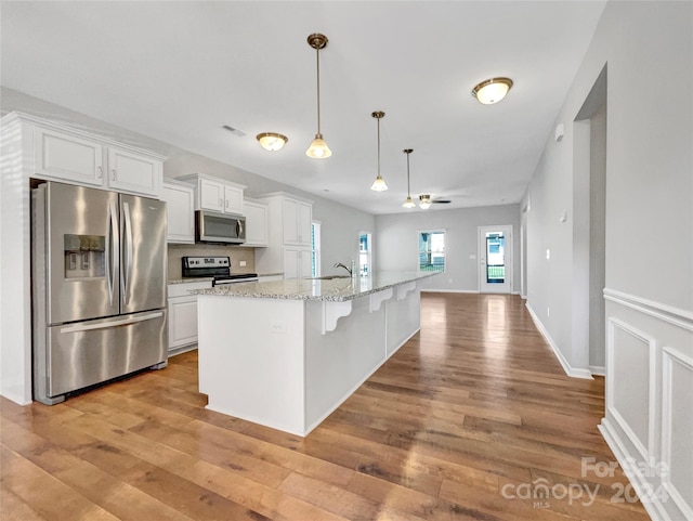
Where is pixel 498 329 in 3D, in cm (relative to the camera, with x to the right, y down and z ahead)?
(229, 104, 464)

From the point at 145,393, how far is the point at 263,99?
284 centimetres

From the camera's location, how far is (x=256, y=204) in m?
5.00

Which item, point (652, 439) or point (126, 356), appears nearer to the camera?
point (652, 439)

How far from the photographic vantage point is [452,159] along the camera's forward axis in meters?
4.83

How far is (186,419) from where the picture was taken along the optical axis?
2162 millimetres

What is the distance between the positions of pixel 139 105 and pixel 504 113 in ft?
12.3

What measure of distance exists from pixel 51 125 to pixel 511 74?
3798 millimetres

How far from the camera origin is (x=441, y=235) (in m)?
9.88

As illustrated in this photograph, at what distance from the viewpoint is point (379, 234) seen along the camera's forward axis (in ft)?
35.2

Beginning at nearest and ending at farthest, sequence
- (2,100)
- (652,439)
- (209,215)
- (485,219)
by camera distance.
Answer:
(652,439) → (2,100) → (209,215) → (485,219)

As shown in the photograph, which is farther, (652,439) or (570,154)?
(570,154)

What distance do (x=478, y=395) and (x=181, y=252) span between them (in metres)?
3.87

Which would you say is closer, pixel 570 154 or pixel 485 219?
pixel 570 154

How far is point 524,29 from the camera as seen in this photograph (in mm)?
2064

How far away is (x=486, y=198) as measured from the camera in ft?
26.4

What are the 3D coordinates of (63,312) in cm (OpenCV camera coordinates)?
(-229, 42, 249)

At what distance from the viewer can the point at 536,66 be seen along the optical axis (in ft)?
8.13

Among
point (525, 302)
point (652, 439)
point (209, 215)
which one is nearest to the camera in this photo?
point (652, 439)

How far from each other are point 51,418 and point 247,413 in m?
1.42

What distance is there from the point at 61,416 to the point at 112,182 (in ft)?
6.48

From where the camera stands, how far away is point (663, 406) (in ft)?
4.16

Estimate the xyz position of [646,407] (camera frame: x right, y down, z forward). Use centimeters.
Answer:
(139, 68, 142)
